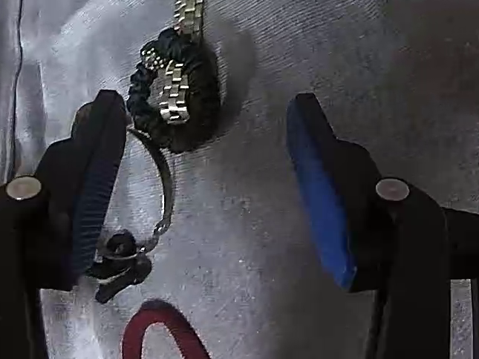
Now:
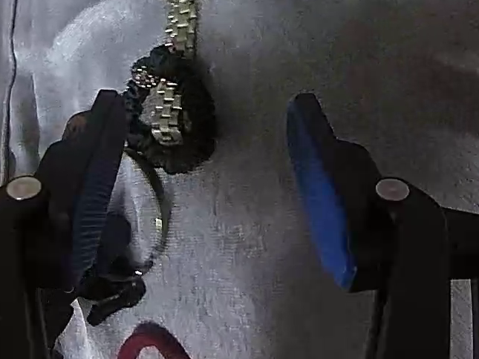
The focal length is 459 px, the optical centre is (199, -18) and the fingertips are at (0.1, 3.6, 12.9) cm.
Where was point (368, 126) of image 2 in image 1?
[368, 104]
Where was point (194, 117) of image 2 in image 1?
[200, 97]
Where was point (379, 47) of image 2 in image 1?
[376, 28]
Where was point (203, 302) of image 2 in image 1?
[209, 276]
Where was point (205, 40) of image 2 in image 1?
[211, 23]
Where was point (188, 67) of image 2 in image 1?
[195, 50]
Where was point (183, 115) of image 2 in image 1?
[190, 95]
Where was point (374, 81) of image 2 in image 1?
[373, 59]
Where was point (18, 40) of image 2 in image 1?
[25, 30]
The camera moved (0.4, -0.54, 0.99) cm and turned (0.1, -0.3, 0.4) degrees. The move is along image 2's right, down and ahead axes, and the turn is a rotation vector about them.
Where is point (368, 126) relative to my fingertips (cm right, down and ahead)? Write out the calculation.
Match in image 1: (368, 104)
Lens distortion: too large to triangulate
Estimated depth ≈ 12.3 cm
Right of the camera ≈ 5.0 cm
Down from the camera ≈ 4.2 cm
Offset = (right, down, depth) - fingertips = (5.0, 4.2, 12.3) - (0.1, 3.6, 12.9) = (4.9, 0.6, -0.6) cm
If I closed now, would that point be between the fingertips? maybe
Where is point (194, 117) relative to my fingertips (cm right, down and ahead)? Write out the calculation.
Match in image 1: (200, 97)
Lens distortion: too large to triangulate
Estimated depth ≈ 16.6 cm
Right of the camera = (x - centre x) · depth / focal length = (194 - 199) · 16.6 / 459 = -0.2 cm
Down from the camera = (y - centre y) · depth / focal length = (117 - (-18)) · 16.6 / 459 = 4.9 cm
Offset = (right, down, depth) - fingertips = (-0.2, 4.9, 16.6) - (0.1, 3.6, 12.9) = (-0.3, 1.3, 3.7) cm
If I closed now, would that point be between the fingertips? no
